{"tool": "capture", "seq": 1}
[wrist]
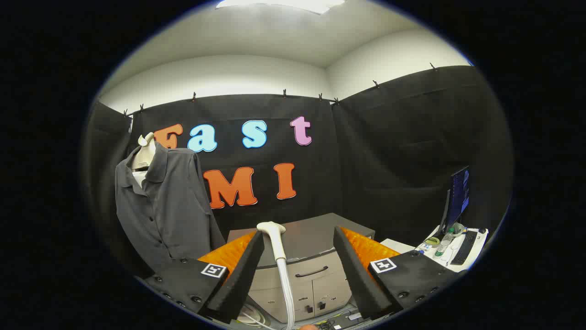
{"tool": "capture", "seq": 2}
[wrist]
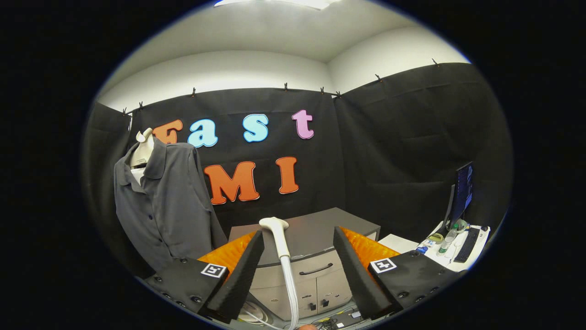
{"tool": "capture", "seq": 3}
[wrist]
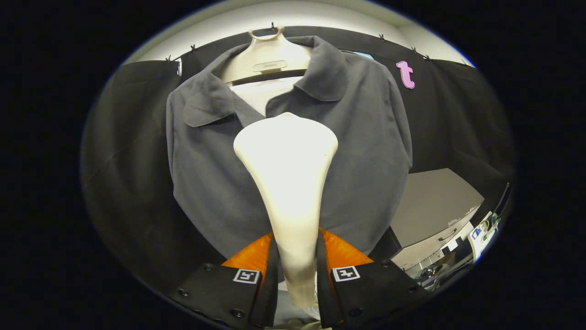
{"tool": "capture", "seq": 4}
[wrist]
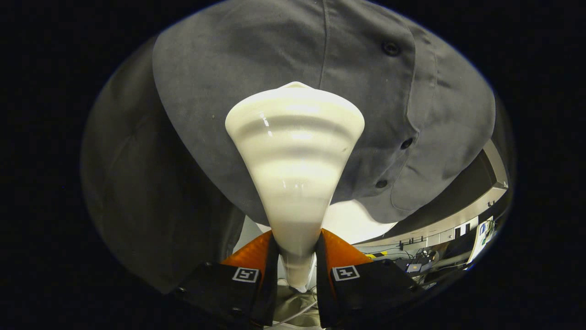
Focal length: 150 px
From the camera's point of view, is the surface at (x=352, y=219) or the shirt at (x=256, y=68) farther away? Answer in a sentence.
Of the shirt at (x=256, y=68) and the surface at (x=352, y=219), the one with the larger depth is the surface at (x=352, y=219).
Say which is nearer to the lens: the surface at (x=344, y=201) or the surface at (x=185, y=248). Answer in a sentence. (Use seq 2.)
Between the surface at (x=344, y=201) and the surface at (x=185, y=248), the one closer to the camera is the surface at (x=185, y=248).
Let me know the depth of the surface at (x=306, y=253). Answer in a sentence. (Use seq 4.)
Along the camera's viewing axis, the surface at (x=306, y=253) is 4.5in out.
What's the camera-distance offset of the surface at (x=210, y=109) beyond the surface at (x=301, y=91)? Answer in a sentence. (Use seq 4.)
Along the optical axis, the surface at (x=210, y=109) is offset behind the surface at (x=301, y=91) by 0.9in.
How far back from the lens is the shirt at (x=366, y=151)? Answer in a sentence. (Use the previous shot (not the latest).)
In camera coordinates, the shirt at (x=366, y=151) has a depth of 9.3in.
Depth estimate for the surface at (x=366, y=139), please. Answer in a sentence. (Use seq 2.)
The surface at (x=366, y=139) lies at roughly 44.9in from the camera.
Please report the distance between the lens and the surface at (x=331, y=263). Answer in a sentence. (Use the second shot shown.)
The surface at (x=331, y=263) appears at a camera distance of 15.2in.
